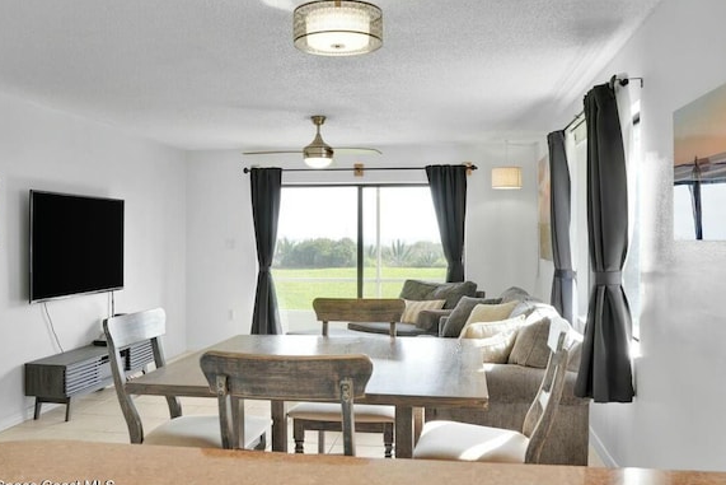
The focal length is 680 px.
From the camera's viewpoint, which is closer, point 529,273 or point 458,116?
point 458,116

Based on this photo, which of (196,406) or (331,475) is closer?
(331,475)

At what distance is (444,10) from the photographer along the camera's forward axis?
3.28 metres

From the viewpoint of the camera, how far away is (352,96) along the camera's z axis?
521 cm

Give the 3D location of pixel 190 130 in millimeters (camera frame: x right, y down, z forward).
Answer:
(-1745, -1129, 6847)

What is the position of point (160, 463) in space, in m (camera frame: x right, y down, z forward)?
(-0.33, 0.36, 1.10)

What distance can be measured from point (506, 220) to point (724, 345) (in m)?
5.58

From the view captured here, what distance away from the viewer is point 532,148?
26.2ft

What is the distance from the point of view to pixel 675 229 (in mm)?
2986

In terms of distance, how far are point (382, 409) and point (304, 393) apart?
1520 mm

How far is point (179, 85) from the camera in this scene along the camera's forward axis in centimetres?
485

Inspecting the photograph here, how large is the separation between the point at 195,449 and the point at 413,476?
409 millimetres

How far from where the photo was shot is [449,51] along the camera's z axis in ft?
13.1

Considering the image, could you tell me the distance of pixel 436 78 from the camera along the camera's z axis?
465cm

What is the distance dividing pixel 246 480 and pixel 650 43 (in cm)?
316

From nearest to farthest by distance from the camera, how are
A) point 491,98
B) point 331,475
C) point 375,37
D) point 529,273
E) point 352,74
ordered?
point 331,475 < point 375,37 < point 352,74 < point 491,98 < point 529,273

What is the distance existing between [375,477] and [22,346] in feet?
16.6

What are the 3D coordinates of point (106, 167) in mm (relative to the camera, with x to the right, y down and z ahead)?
(-2488, -727, 6558)

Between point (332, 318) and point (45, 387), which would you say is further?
point (45, 387)

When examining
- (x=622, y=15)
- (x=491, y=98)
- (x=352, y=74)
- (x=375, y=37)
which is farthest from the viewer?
(x=491, y=98)

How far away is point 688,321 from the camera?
2859 mm

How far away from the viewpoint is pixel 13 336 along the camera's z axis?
518cm

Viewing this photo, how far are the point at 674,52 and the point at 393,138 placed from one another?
15.2 ft
